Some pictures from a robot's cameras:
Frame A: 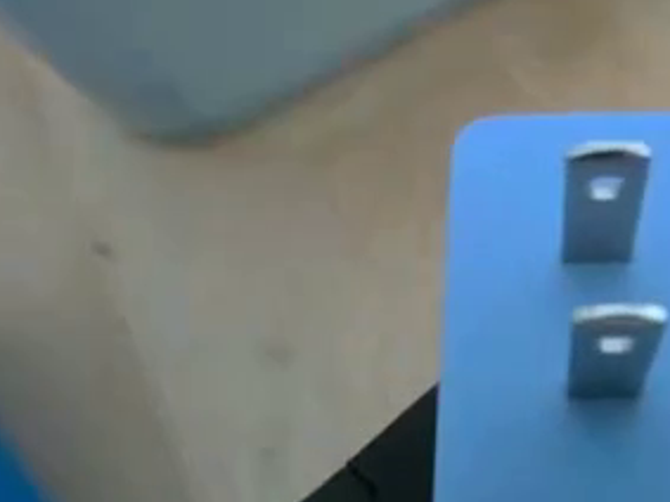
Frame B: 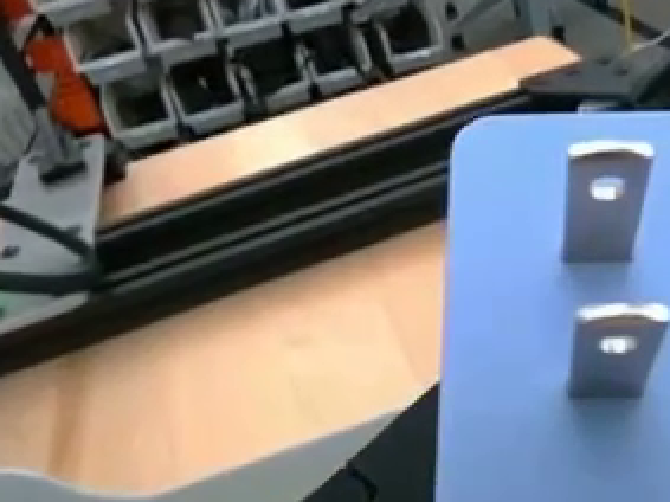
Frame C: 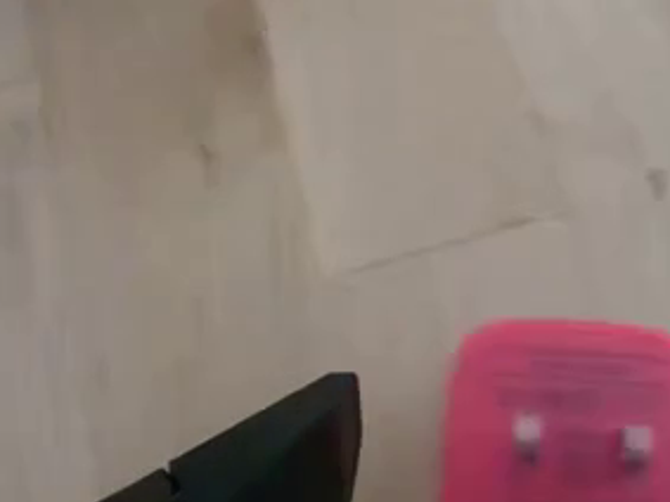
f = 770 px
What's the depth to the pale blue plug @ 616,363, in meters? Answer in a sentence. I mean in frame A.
The camera sees the pale blue plug @ 616,363 at a depth of 0.061 metres.

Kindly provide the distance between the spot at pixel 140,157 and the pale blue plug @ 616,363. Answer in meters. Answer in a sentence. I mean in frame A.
The straight-line distance between the spot at pixel 140,157 and the pale blue plug @ 616,363 is 0.146 metres.

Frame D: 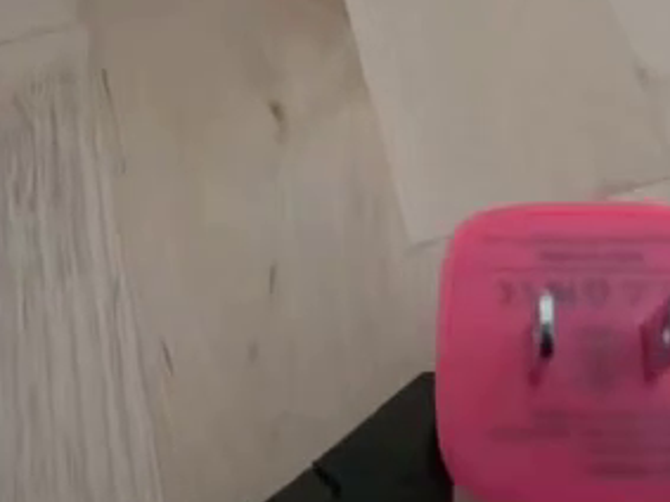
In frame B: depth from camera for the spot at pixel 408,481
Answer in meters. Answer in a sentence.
The estimated depth of the spot at pixel 408,481 from the camera is 0.070 metres.

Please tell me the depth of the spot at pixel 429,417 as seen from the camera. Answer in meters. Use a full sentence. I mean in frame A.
The distance from the camera to the spot at pixel 429,417 comes out to 0.085 metres.

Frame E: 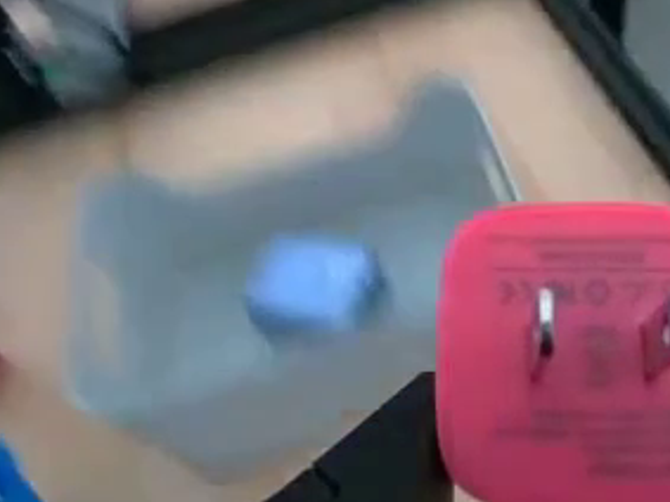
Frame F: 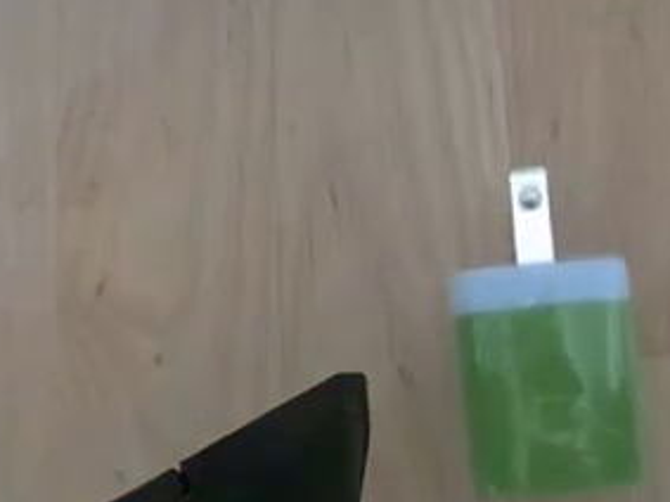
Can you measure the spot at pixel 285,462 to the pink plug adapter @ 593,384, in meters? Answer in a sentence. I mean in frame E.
The real-world distance between the spot at pixel 285,462 and the pink plug adapter @ 593,384 is approximately 0.298 metres.

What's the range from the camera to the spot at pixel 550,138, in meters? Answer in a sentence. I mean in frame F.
Measured from the camera, the spot at pixel 550,138 is 0.145 metres away.

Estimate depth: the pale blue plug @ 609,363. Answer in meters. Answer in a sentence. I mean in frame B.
Seen from the camera, the pale blue plug @ 609,363 lies at a depth of 0.061 metres.

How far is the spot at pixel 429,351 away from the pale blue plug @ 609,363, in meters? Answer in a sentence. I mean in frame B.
The 3D distance between the spot at pixel 429,351 and the pale blue plug @ 609,363 comes to 0.242 metres.

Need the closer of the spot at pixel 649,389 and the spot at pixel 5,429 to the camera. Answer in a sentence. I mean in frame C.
Depth-wise, of the spot at pixel 649,389 and the spot at pixel 5,429, the nearer is the spot at pixel 649,389.

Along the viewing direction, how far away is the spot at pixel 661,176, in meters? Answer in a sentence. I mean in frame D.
The estimated depth of the spot at pixel 661,176 from the camera is 0.123 metres.

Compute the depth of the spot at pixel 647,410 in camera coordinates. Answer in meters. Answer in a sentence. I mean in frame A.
The distance from the camera to the spot at pixel 647,410 is 0.065 metres.

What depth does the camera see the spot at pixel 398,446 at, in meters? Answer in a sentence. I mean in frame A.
The estimated depth of the spot at pixel 398,446 from the camera is 0.078 metres.

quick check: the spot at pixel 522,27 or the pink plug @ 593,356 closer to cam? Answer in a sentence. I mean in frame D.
Checking the spot at pixel 522,27 against the pink plug @ 593,356, the one with less depth is the pink plug @ 593,356.

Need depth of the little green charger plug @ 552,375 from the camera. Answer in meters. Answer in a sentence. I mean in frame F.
The little green charger plug @ 552,375 appears at a camera distance of 0.110 metres.

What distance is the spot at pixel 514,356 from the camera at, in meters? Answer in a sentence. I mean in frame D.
The distance from the camera to the spot at pixel 514,356 is 0.078 metres.

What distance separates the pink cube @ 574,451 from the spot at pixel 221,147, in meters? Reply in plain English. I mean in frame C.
Straight-line distance, the pink cube @ 574,451 to the spot at pixel 221,147: 0.095 metres.

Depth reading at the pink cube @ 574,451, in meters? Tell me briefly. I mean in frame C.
The depth at the pink cube @ 574,451 is 0.093 metres.

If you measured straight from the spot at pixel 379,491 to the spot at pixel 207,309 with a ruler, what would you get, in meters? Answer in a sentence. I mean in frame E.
Measured point to point, the spot at pixel 379,491 and the spot at pixel 207,309 are 0.362 metres apart.

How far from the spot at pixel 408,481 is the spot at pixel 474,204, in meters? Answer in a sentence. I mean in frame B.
Between the spot at pixel 474,204 and the spot at pixel 408,481, the distance is 0.028 metres.

